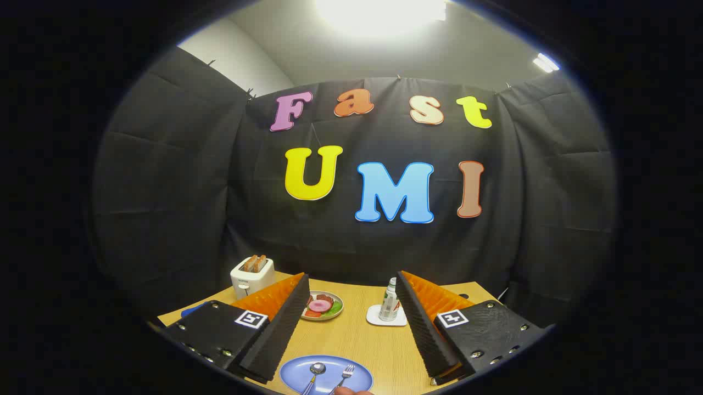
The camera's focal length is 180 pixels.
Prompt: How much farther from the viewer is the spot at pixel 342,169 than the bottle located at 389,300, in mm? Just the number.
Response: 335

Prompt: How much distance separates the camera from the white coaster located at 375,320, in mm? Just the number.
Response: 480

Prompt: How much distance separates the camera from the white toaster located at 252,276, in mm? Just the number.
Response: 469

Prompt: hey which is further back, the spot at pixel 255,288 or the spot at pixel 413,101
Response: spot at pixel 413,101

